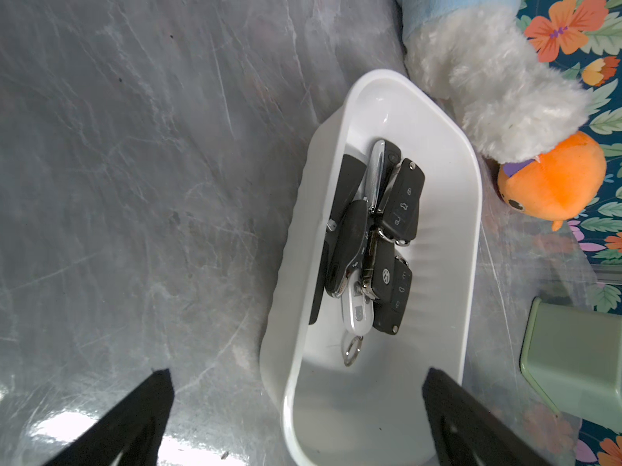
depth of the surface at (291, 155): 213 millimetres
camera depth of the surface at (71, 242): 138 millimetres
distance from camera to the surface at (580, 330): 400 millimetres
dist the surface at (3, 347) to the surface at (71, 242): 54 millimetres
the surface at (3, 347) camera range: 122 millimetres
closest to lens, the surface at (206, 335) or the surface at (376, 284): the surface at (206, 335)
